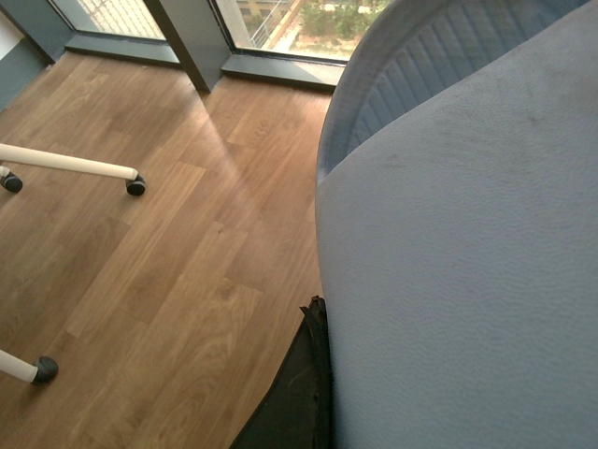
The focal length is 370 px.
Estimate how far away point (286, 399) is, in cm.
6.3
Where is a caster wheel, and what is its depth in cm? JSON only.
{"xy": [135, 187], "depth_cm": 97.3}
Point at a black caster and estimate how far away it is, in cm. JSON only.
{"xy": [47, 365], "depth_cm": 79.1}
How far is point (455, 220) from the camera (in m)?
0.066
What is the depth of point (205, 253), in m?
0.862
